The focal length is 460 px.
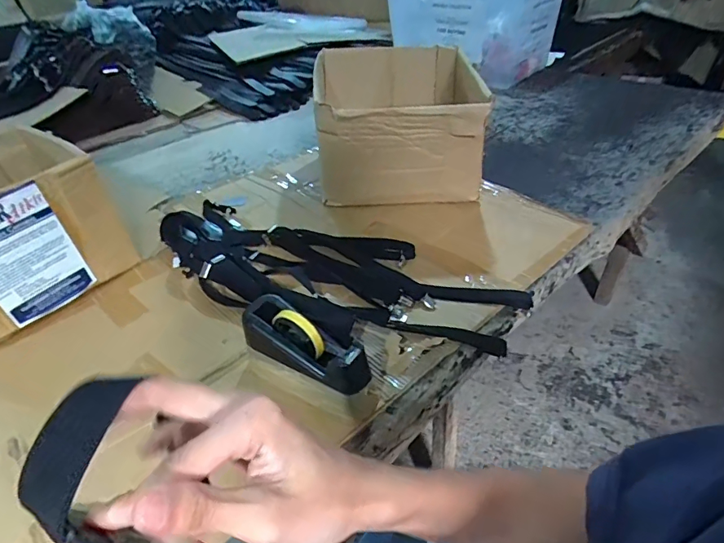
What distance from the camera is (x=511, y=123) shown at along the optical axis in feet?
4.817

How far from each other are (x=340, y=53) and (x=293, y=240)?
1.600 ft

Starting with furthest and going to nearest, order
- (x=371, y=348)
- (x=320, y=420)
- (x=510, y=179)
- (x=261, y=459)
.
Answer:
(x=510, y=179) > (x=371, y=348) > (x=320, y=420) > (x=261, y=459)

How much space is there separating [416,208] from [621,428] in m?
1.054

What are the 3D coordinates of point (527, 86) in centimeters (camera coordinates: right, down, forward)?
(64.2, -71.5, 177.4)

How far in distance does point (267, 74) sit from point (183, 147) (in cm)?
51.6

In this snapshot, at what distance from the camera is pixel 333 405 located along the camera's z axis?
2.067 feet

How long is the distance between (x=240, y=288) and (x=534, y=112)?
1.235 m

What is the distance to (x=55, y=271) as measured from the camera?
783 mm

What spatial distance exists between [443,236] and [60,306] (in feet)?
2.390

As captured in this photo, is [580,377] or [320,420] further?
[580,377]

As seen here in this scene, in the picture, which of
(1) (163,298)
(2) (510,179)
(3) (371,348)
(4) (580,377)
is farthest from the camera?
(4) (580,377)

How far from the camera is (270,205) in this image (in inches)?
42.11

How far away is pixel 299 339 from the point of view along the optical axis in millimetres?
620

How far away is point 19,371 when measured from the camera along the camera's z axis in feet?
2.380

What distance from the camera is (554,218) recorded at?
1.004 meters

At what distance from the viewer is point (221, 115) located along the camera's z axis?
5.123 feet

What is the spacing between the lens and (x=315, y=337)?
0.612 meters

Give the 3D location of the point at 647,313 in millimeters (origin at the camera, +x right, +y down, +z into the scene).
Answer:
(1201, 176, 1927)

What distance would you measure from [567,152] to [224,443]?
4.219 ft

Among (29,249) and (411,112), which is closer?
(29,249)

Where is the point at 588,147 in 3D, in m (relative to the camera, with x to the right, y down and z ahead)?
(0.621, -0.339, 1.259)

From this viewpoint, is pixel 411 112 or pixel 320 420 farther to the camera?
pixel 411 112
